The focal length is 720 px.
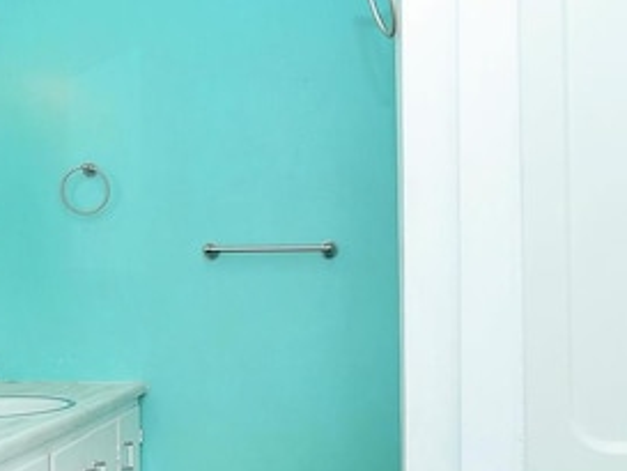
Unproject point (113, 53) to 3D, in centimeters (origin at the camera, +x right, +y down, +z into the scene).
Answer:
(-67, -59, 243)

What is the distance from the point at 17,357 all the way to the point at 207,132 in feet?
3.24

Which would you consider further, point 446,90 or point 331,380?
point 331,380

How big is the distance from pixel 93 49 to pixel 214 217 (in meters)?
0.69

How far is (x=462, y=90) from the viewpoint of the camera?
971 mm

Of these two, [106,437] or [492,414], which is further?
[106,437]

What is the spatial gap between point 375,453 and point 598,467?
1.40 m

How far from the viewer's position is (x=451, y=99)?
3.20 ft

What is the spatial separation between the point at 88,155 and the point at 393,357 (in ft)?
3.96

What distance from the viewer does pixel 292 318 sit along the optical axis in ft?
7.63

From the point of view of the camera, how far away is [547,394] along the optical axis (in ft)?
3.08

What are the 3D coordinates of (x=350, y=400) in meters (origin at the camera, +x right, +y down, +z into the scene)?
(0.12, 0.54, 2.29)

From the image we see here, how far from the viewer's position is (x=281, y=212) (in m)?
2.36

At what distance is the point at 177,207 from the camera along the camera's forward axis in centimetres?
237

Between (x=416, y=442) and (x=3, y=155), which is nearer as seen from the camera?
(x=416, y=442)

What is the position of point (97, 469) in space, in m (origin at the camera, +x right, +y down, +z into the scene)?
(-0.57, 0.62, 1.80)

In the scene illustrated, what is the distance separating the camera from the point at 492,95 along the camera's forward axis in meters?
0.97

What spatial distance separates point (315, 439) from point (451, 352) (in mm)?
1437

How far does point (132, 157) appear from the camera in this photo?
2.39 m

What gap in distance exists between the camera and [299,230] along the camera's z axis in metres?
2.35

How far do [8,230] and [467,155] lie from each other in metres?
1.87

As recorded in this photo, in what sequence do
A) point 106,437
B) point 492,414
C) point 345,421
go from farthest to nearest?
point 345,421 → point 106,437 → point 492,414

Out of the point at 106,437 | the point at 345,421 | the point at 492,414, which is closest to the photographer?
the point at 492,414
